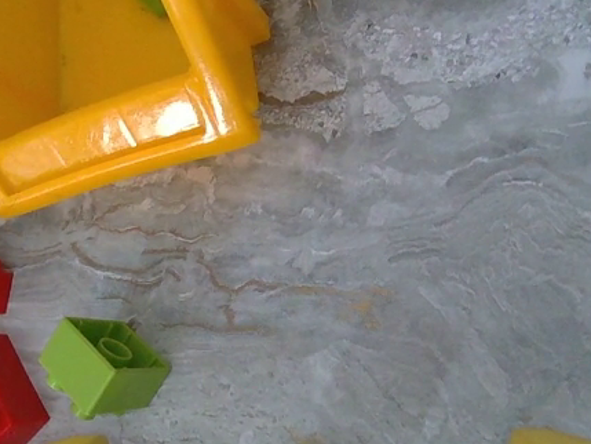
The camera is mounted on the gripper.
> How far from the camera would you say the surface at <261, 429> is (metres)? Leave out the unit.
0.18
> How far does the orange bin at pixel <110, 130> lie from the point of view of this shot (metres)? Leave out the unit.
0.19
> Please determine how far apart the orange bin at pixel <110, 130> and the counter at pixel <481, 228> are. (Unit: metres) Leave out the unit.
0.13
